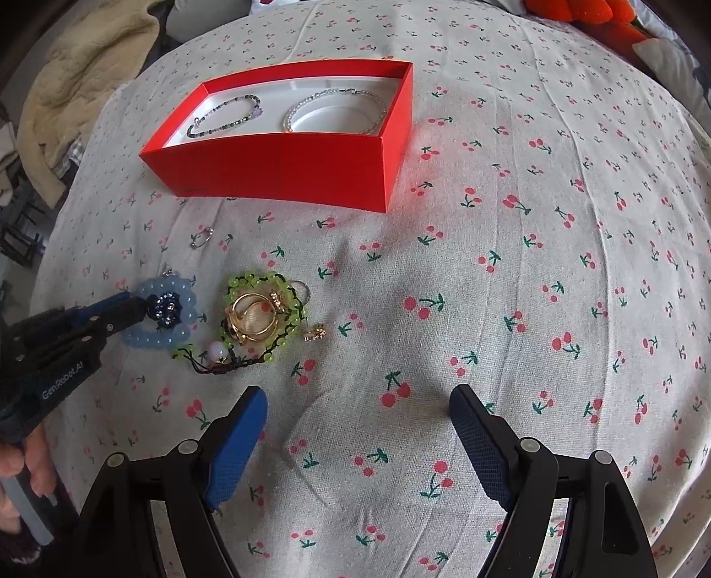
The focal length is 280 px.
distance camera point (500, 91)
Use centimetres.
18.1 centimetres
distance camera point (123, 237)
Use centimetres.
18.3 centimetres
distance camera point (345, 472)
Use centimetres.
10.0 centimetres
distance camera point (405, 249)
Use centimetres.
14.0 centimetres
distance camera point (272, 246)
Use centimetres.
15.4 centimetres
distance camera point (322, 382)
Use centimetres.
12.4 centimetres
